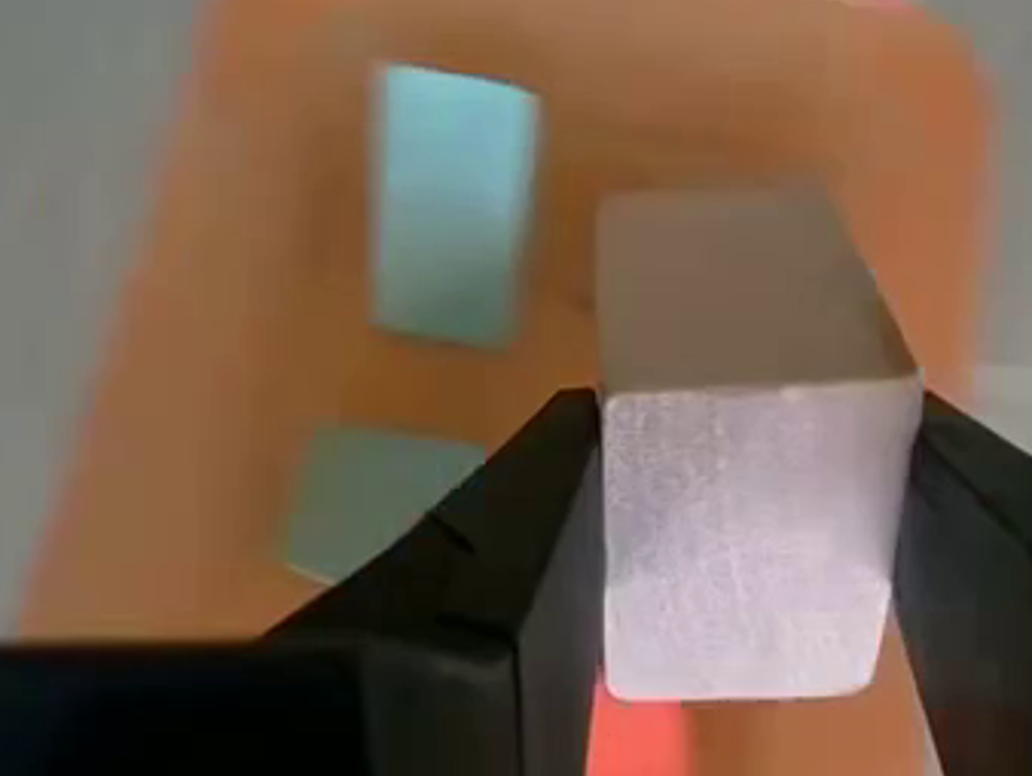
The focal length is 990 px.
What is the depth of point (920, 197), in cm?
16.6
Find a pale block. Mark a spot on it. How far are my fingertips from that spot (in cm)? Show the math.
Where the fingertips would meet: at (726, 449), depth ≈ 10.9 cm
Pale block: at (746, 441), depth ≈ 9.2 cm
Ahead = object depth - fingertip depth = 9.2 - 10.9 = -1.7 cm
Right of the fingertips ≈ 0.0 cm
Down from the fingertips ≈ -0.4 cm
Distance = sqrt(ahead^2 + right^2 + down^2) = sqrt((-1.7)^2 + 0.0^2 + (-0.4)^2) = 1.7 cm
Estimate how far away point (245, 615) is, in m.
0.19
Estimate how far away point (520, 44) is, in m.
0.18
